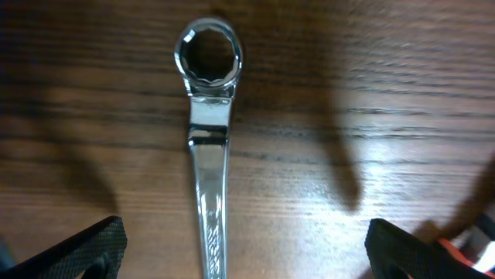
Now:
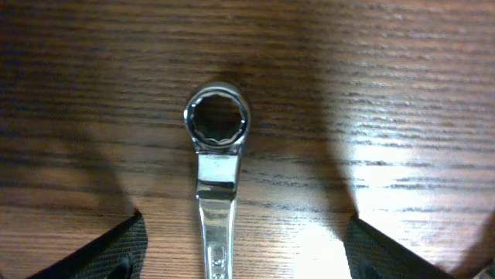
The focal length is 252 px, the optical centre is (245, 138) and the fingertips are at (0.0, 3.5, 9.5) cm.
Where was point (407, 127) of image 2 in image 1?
[403, 72]
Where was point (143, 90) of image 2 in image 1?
[132, 30]
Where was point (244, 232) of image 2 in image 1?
[239, 186]
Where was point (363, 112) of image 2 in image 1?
[358, 55]
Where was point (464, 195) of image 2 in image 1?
[458, 146]
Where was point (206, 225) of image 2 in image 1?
[200, 174]
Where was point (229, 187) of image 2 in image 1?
[222, 131]
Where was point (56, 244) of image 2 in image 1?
[51, 200]
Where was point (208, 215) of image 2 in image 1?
[201, 163]
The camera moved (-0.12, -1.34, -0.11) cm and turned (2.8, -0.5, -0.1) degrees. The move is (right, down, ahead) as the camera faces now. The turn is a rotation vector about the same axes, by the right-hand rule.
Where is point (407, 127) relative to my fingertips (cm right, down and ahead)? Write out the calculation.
In image 1: (403, 72)
Lens distortion: small
With the camera's turn undone = (403, 72) rotated by (-2.8, 0.5, 0.1) degrees = (404, 85)
Parallax in y = 85 - 127 = -42 px
Pixels from centre = 85 - 138 = -53 px
Depth = (focal length * move down - pixels from centre * move ahead) / parallax = (252 * (-1.34) - (-53) * (-0.11)) / (-42) = (-337.68 - 5.83) / (-42) = -343.51 / (-42) = 8.2 cm
Right of the camera = (x - centre x) * depth / focal length = (407 - 245) * 8.2 / 252 = 5.3 cm
Down from the camera = (y - centre y) * depth / focal length = (127 - 138) * 8.2 / 252 = -0.4 cm
From the fingertips = (right, down, depth) - fingertips = (5.3, -0.4, 8.2) - (0.0, 3.5, 9.5) = (5.3, -3.9, -1.3) cm
Between the fingers? no
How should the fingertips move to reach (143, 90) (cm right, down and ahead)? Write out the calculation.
In image 1: (132, 30)
Lens distortion: small
With the camera's turn undone = (132, 30) rotated by (-2.8, 0.5, 0.1) degrees = (137, 44)
Parallax in y = 44 - 90 = -46 px
Pixels from centre = 44 - 138 = -94 px
Depth = (focal length * move down - pixels from centre * move ahead) / parallax = (252 * (-1.34) - (-94) * (-0.11)) / (-46) = (-337.68 - 10.34) / (-46) = -348.02 / (-46) = 7.6 cm
Right of the camera = (x - centre x) * depth / focal length = (143 - 245) * 7.6 / 252 = -3.1 cm
Down from the camera = (y - centre y) * depth / focal length = (90 - 138) * 7.6 / 252 = -1.4 cm
From the fingertips = (right, down, depth) - fingertips = (-3.1, -1.4, 7.6) - (0.0, 3.5, 9.5) = (-3.1, -4.9, -1.9) cm
Between the fingers? no
